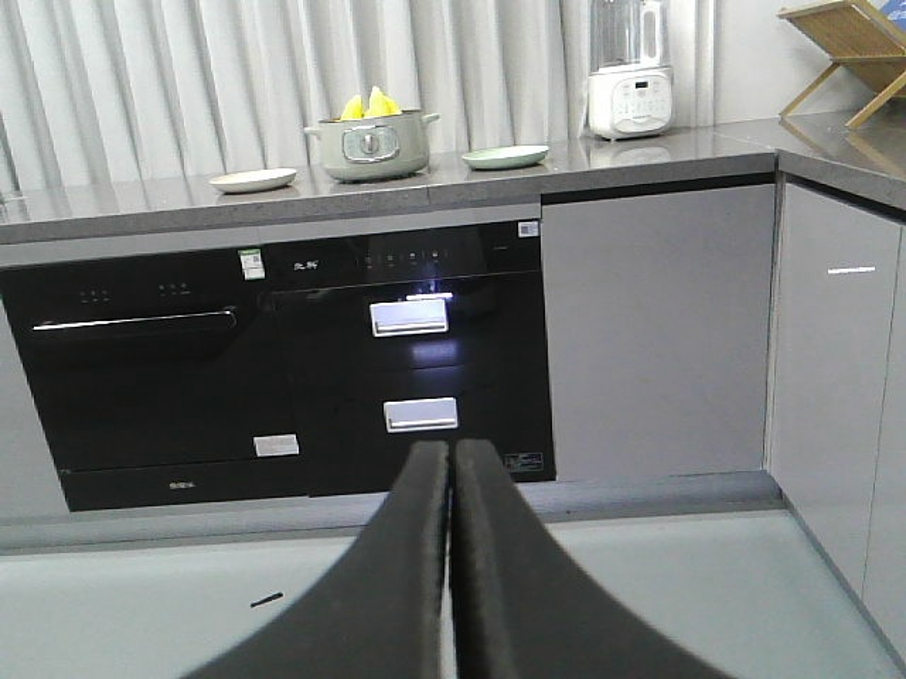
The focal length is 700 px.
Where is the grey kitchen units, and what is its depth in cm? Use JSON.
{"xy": [651, 326], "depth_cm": 149.5}
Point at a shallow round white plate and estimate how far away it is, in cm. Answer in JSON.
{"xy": [252, 178], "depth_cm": 161.8}
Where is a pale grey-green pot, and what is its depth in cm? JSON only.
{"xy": [371, 146], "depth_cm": 147.6}
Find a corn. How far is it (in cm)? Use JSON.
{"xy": [375, 106], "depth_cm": 158.2}
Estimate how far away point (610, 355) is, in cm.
152.3
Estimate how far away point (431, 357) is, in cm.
154.3
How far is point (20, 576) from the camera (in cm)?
167.8
